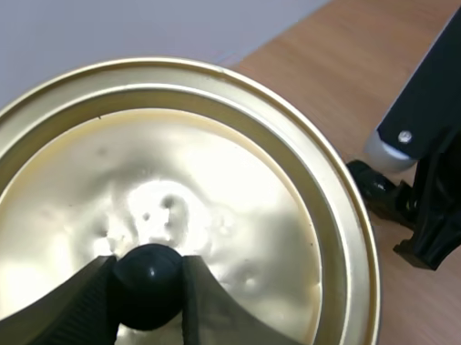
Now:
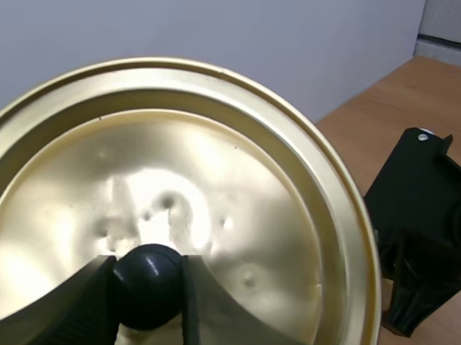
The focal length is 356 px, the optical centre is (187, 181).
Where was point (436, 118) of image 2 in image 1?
[449, 12]
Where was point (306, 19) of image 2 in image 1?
out of view
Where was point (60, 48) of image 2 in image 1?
out of view
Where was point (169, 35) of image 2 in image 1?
out of view
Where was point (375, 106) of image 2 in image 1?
out of view
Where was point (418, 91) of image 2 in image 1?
out of view
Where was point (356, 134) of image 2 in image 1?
[354, 30]
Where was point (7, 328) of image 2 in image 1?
on the gripper
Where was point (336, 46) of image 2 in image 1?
out of view
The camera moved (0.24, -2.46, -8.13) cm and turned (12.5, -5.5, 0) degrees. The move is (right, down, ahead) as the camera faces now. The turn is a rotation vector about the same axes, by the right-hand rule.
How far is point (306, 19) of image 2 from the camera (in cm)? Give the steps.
In image 1: out of view, so can't triangulate
Estimated depth ≈ 47.8 cm
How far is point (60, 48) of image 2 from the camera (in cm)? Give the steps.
In image 1: out of view, so can't triangulate
Estimated depth ≈ 32.7 cm
